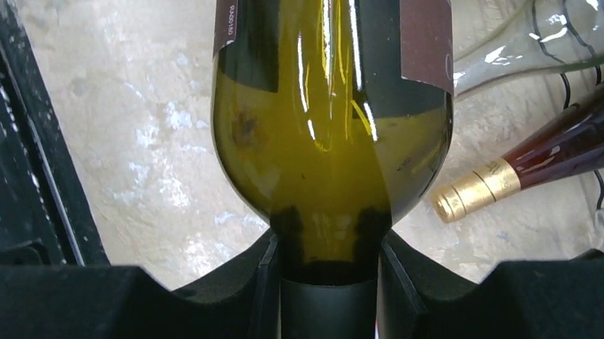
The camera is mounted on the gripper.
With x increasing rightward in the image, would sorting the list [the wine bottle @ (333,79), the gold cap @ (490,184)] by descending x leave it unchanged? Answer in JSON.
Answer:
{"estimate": "no"}
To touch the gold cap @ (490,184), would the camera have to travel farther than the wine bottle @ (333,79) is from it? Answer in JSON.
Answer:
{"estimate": "yes"}
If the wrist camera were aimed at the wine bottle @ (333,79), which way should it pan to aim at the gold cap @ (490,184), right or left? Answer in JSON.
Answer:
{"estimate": "right"}
